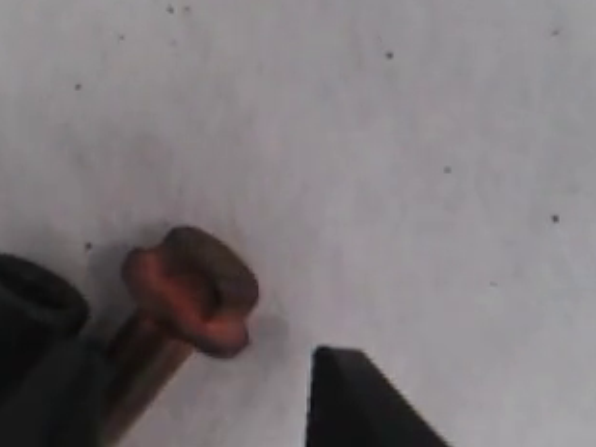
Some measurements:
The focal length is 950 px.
Would the point at [4, 432] be more than 7.6 in from the camera in this shot? True or false?

False

In this picture, how far from the camera is the point at [66, 293]? Answer in inches. A rough figure will do.

5

depth of the point at [321, 133]
Answer in inches. A rough figure will do.

5

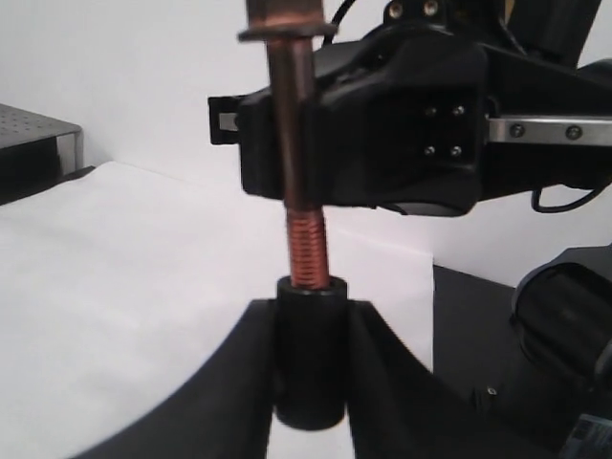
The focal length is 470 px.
Would the point at [257, 56] be more than 21 in from the camera in this shot? True or false?

True

In this picture, how far from the camera is the point at [557, 342]? Answer in inches. A rough figure will do.

16

depth of the point at [155, 64]
Answer in inches. A rough figure will do.

28

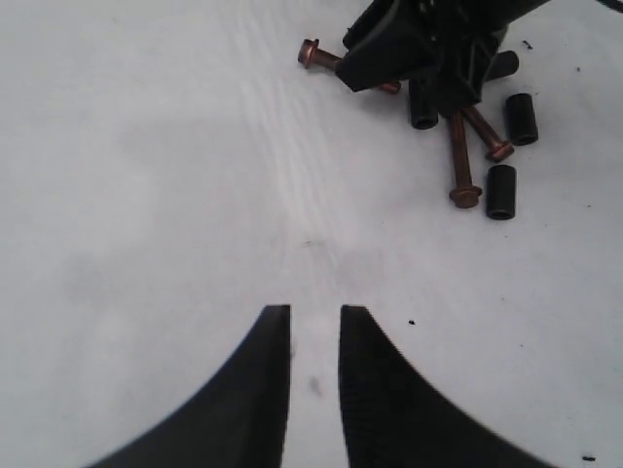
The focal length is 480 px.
Would the point at [226, 74] be more than 6 in from the camera in this shot? True or false?

True

In this picture, how far from the camera is the point at [387, 389]? Answer in inches. A rough figure will do.

3

depth of the point at [309, 382]
Answer in inches. A rough figure will do.

11

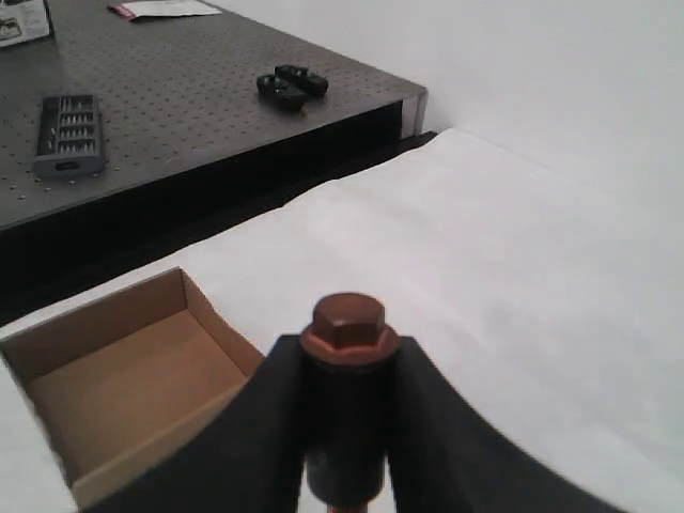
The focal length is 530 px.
Would the point at [387, 82] be more than 20 in from the camera in this shot? True or false?

True

In this picture, how far from the camera is the point at [552, 211]? Answer in inches. A rough figure will do.

26

depth of the point at [360, 130]
Answer in inches. A rough figure will do.

30

